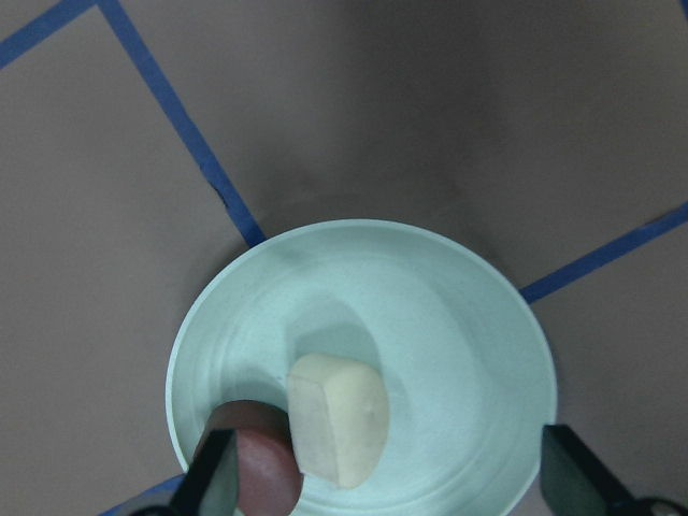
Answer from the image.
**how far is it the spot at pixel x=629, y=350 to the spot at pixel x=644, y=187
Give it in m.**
0.090m.

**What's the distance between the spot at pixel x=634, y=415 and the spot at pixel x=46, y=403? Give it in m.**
0.338m.

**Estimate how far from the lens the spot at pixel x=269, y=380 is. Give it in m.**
0.276m.

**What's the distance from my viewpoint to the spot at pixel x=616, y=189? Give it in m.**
0.255m.

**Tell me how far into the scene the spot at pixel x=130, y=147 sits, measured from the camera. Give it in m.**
0.253m.

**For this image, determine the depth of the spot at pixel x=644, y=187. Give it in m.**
0.255m.

